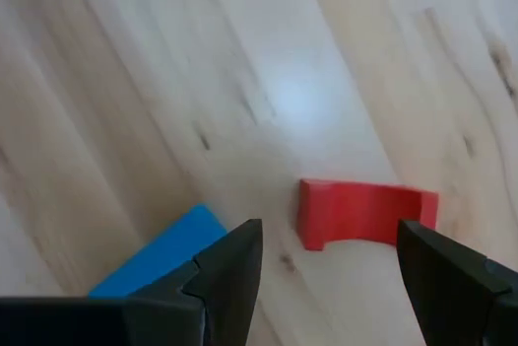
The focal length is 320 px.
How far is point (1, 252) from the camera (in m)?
0.148
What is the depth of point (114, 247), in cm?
15.5
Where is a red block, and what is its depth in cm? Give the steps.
Position in the image: (365, 214)
Endpoints: (365, 240), (369, 183)
Apparent size = √((369 − 365)² + (240 − 183)²) = 57 px
True size ≈ 2.9 cm
Depth = focal length × true size / apparent size = 320 × 2.9 / 57 = 16.3 cm
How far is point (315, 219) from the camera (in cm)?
13.8
